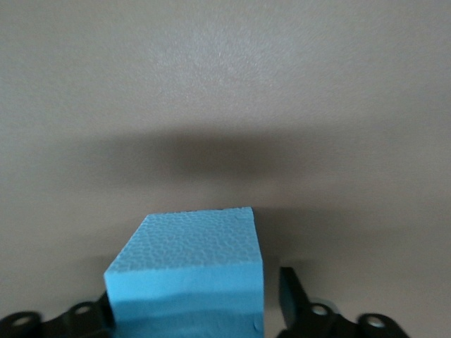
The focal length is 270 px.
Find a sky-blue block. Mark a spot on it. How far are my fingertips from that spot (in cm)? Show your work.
Where the fingertips would meet: at (210, 275), depth: about 16.4 cm
Sky-blue block: at (185, 278), depth: about 9.9 cm
Ahead = object depth - fingertip depth = 9.9 - 16.4 = -6.5 cm
Right of the fingertips: about -0.5 cm
Down from the fingertips: about -2.3 cm
Total distance = sqrt(ahead^2 + right^2 + down^2) = sqrt((-6.5)^2 + (-0.5)^2 + (-2.3)^2) = 6.9 cm
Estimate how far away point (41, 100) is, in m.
0.139
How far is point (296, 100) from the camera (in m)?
0.140
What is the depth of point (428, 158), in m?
0.149
